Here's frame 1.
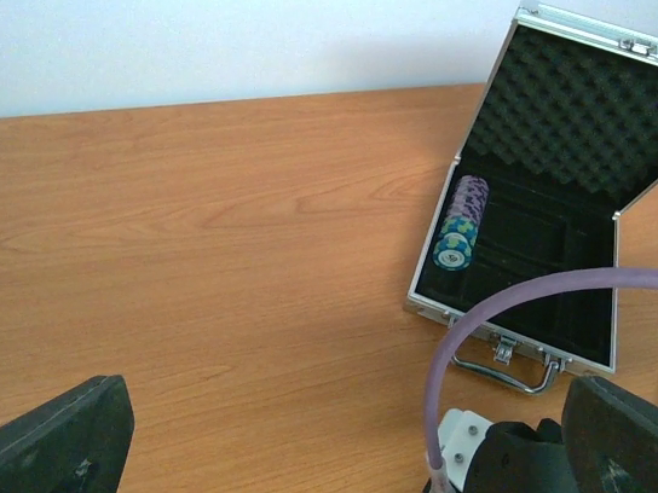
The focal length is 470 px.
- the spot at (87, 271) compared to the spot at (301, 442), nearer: the spot at (301, 442)
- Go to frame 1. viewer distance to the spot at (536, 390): 17.3 in
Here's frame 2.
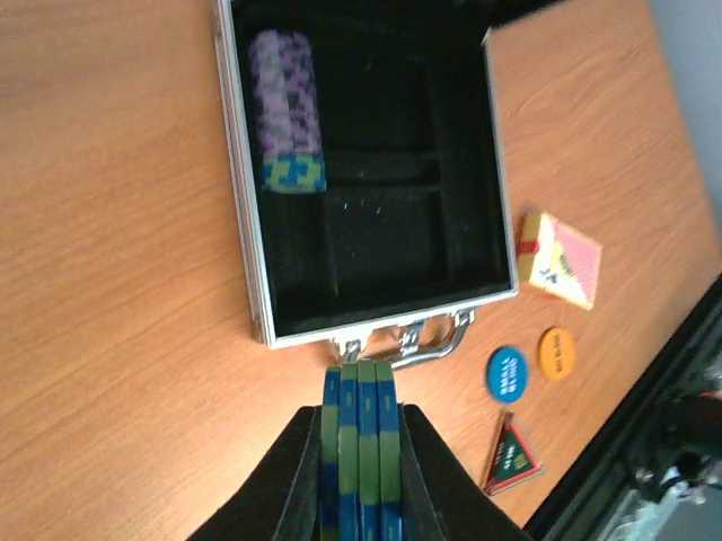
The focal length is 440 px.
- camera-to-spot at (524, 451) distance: 15.1 in
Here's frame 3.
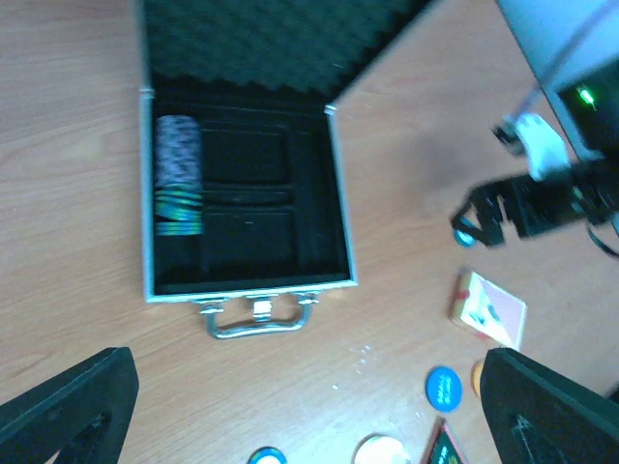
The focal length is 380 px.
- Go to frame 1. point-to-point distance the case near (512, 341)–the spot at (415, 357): 3.6 in
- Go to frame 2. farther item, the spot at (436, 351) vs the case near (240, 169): the spot at (436, 351)
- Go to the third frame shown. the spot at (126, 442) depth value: 12.6 in
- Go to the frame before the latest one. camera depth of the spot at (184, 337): 10.1 in
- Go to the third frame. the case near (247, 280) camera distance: 14.2 in
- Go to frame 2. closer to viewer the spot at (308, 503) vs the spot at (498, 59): the spot at (308, 503)
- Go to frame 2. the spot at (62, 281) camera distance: 9.0 in
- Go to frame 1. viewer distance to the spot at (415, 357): 18.1 in
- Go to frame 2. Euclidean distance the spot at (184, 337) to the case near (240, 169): 4.0 in
